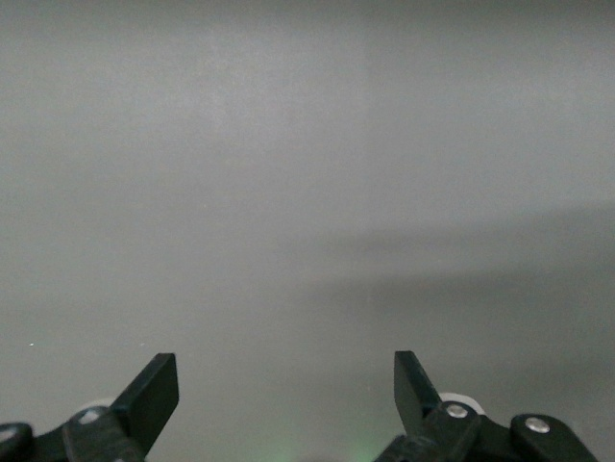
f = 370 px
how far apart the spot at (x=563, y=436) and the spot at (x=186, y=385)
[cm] About 64.2 cm.
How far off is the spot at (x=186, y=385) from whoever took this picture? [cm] About 63.6 cm.
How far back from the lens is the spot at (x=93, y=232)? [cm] About 57.7 cm.
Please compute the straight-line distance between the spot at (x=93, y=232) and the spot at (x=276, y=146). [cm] About 31.6 cm.
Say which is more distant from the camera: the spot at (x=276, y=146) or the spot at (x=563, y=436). The spot at (x=276, y=146).
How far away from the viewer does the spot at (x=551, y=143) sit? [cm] About 53.8 cm.
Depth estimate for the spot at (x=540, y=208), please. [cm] About 55.9 cm.
